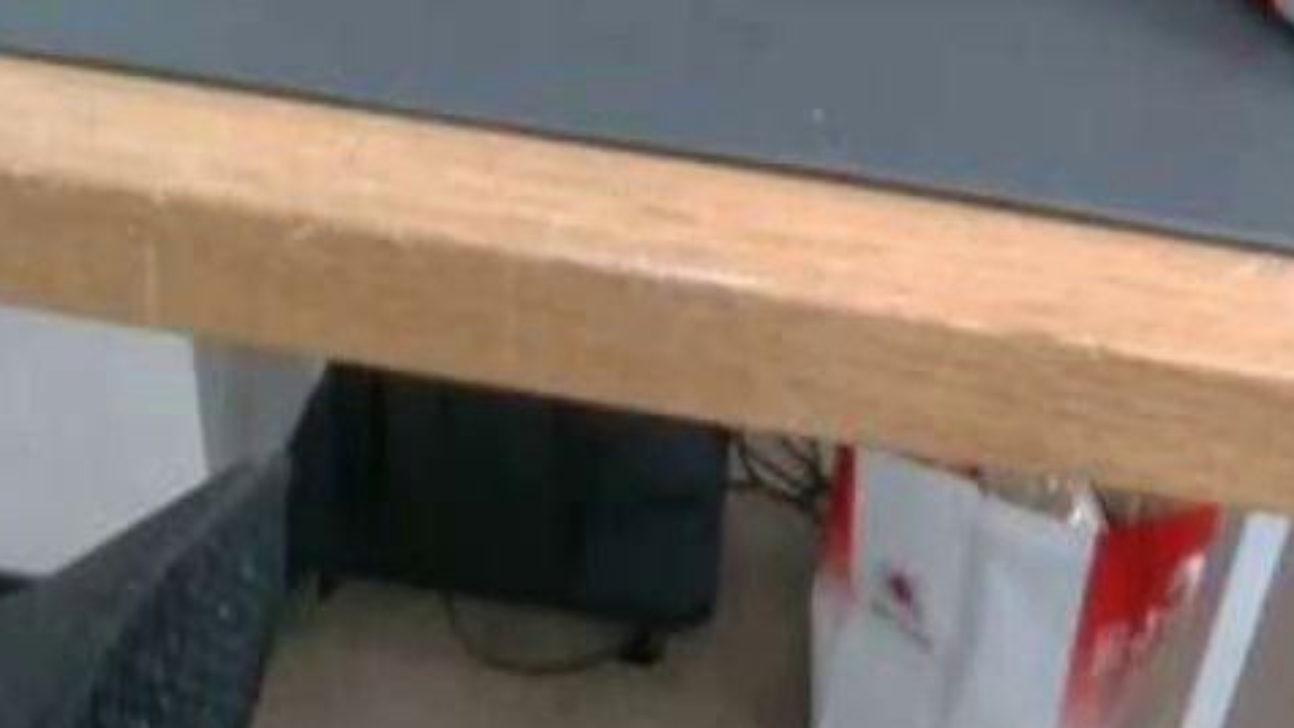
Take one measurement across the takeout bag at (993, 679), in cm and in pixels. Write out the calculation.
Actual size: about 26.8 cm
Edge pixels: (812, 644), (1131, 706)
Size in the image = sqrt((1131 - 812)^2 + (706 - 644)^2) = 325 px
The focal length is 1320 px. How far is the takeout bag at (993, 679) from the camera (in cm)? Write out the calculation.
Distance = focal length * actual size / size in the image = 1320 * 26.8 / 325 = 108.8 cm
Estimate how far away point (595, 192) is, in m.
0.238
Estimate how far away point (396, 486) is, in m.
1.316
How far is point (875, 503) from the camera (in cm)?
106.0
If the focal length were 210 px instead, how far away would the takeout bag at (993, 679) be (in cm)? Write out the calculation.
Distance = focal length * actual size / size in the image = 210 * 26.8 / 325 = 17.3 cm
